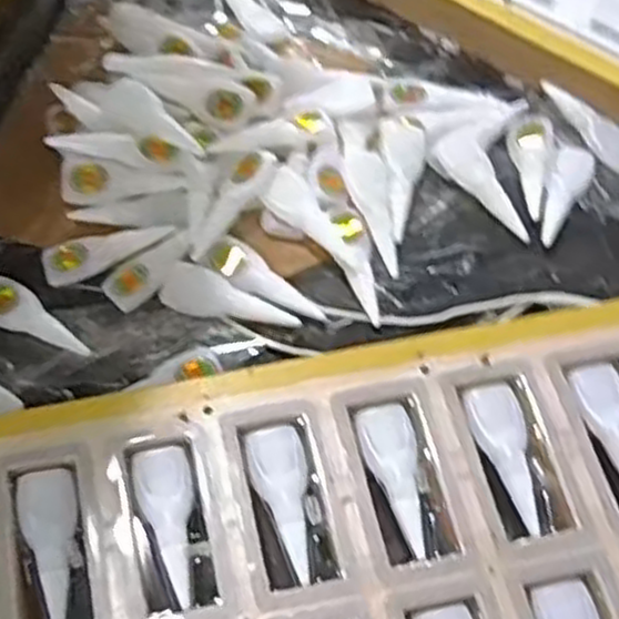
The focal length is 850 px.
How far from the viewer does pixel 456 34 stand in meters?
0.663

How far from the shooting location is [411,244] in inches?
22.32

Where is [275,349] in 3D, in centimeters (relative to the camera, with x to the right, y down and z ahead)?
(-2.1, 2.6, 51.6)

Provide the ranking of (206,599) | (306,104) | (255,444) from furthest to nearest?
(306,104) → (255,444) → (206,599)

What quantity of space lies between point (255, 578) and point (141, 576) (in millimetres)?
58

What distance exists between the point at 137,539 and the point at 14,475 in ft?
0.246

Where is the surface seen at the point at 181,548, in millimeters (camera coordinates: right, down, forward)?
(-66, 123, 421)

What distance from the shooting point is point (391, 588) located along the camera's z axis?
0.411 metres

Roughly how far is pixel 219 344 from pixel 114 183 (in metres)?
0.131

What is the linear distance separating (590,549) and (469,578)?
0.212 feet

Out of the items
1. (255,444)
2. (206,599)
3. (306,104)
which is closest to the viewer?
(206,599)

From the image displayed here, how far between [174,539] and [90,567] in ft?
0.146

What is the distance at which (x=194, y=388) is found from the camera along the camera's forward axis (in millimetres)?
466

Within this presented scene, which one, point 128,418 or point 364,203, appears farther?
point 364,203

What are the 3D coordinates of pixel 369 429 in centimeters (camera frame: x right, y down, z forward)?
(3.3, 6.7, 46.2)

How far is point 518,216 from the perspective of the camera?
1.899ft

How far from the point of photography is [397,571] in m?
0.417

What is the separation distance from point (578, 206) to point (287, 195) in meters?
0.198

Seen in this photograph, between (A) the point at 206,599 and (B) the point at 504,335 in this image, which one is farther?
(B) the point at 504,335

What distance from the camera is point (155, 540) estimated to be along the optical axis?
0.422m

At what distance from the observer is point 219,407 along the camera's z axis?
1.515 ft

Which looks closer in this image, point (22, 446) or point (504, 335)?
point (22, 446)

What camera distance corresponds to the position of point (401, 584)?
1.357 feet
